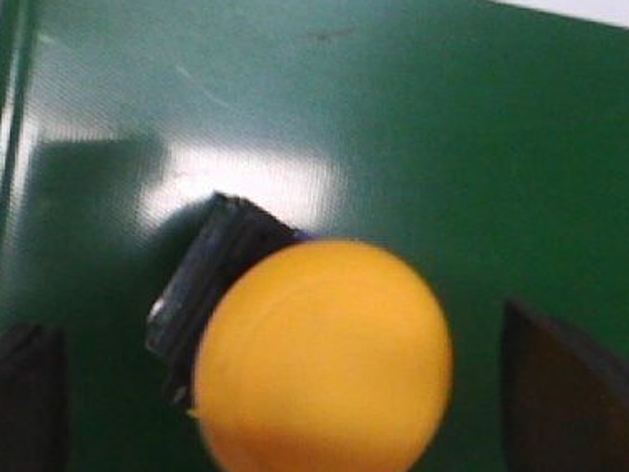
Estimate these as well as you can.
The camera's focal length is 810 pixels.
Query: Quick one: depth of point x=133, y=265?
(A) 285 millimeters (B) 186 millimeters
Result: B
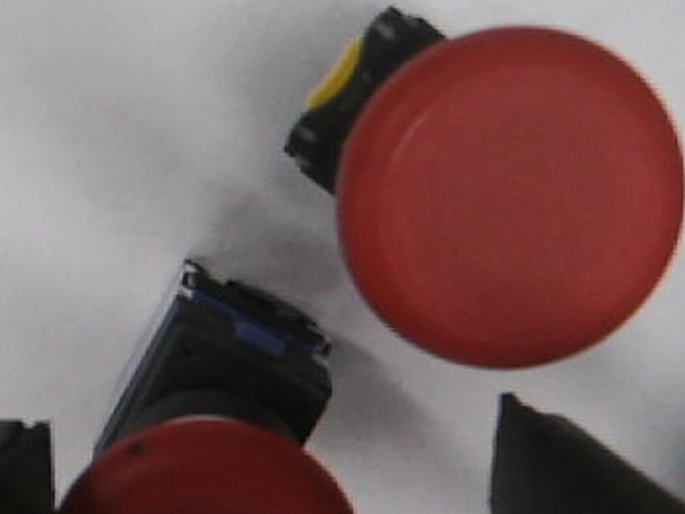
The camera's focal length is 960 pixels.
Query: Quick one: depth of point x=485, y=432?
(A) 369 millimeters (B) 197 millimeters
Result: B
